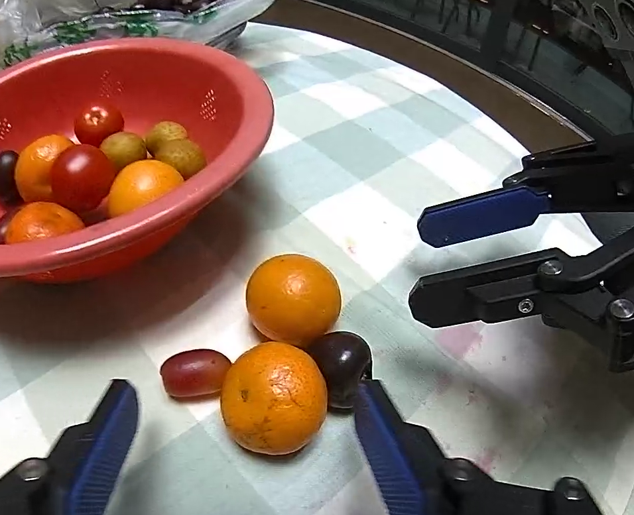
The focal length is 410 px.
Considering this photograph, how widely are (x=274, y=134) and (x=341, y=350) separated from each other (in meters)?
0.176

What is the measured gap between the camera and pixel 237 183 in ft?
0.741

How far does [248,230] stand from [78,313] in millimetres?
92

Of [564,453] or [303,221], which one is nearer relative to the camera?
[564,453]

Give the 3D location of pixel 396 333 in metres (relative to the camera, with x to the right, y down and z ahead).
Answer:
(0.037, 0.033, 0.180)

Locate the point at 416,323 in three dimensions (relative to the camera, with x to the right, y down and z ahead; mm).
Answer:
(47, 30, 185)

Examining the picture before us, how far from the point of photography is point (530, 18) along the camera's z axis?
1767mm

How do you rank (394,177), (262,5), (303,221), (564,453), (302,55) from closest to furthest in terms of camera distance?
1. (564,453)
2. (303,221)
3. (394,177)
4. (262,5)
5. (302,55)

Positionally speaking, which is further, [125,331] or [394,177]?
[394,177]

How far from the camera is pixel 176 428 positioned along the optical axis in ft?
0.439

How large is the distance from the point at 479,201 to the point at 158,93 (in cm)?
19.7

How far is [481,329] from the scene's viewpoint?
0.190 meters

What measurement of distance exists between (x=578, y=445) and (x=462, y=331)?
87 mm

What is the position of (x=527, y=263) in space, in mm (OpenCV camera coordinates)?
(66, 1, 116)

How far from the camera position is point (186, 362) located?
13.7 centimetres

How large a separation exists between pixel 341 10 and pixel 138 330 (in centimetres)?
254.9

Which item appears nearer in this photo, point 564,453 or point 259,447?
point 259,447

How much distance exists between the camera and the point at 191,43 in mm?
222

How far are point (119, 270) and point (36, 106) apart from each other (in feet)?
0.468

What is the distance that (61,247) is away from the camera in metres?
0.108

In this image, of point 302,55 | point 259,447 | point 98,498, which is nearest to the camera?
point 98,498

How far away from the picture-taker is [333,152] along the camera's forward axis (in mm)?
265

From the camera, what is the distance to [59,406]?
0.127 m
